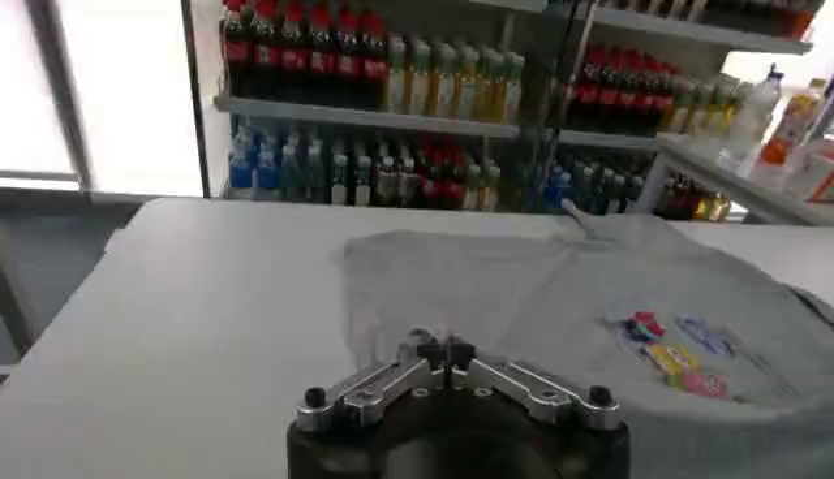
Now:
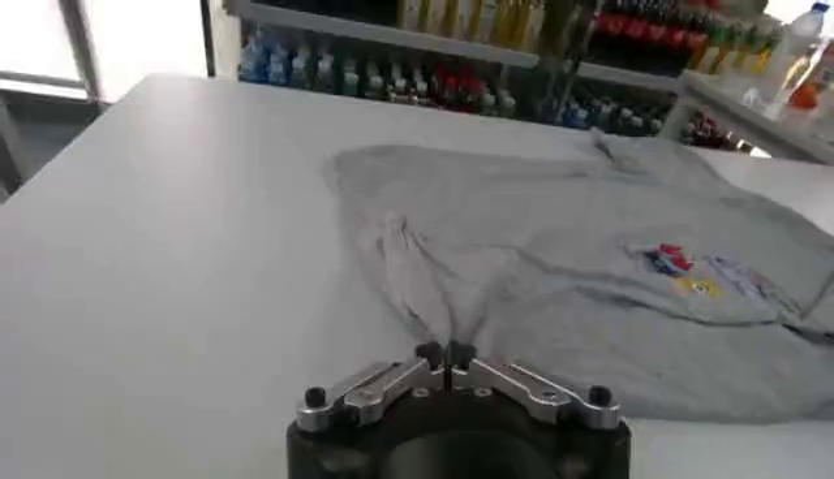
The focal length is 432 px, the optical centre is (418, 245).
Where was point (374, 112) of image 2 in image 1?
[370, 220]
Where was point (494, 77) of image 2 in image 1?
[478, 147]
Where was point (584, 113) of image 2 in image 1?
[567, 176]
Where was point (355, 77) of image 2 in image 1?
[344, 158]
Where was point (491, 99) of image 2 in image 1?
[477, 169]
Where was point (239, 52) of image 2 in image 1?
[229, 143]
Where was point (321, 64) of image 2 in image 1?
[310, 150]
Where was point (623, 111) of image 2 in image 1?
[605, 171]
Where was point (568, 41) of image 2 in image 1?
[547, 111]
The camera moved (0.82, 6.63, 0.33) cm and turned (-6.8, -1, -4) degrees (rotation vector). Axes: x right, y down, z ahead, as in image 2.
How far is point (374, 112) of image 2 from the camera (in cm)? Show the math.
Same point in image 1: (370, 220)
Lens distortion: small
With the camera's turn undone = (370, 220) rotated by (6.8, 1, 4) degrees = (381, 165)
Disparity in y = 165 − 112 = 53 px
Pixels from centre = 165 − 245 = -80 px
Depth = (focal length × move down − pixels from centre × move ahead) / disparity = (432 × 6.63 − (-80) × 0.33) / 53 = (2864.16 − (-26.4)) / 53 = 2890.56 / 53 = 54.5 cm
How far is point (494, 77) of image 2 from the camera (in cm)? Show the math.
Same point in image 1: (478, 147)
Lens distortion: small
With the camera's turn undone = (478, 147) rotated by (6.8, 1, 4) degrees = (497, 96)
Disparity in y = 96 − 77 = 19 px
Pixels from centre = 96 − 245 = -149 px
Depth = (focal length × move down − pixels from centre × move ahead) / disparity = (432 × 6.63 − (-149) × 0.33) / 19 = (2864.16 − (-49.17)) / 19 = 2913.33 / 19 = 153.3 cm
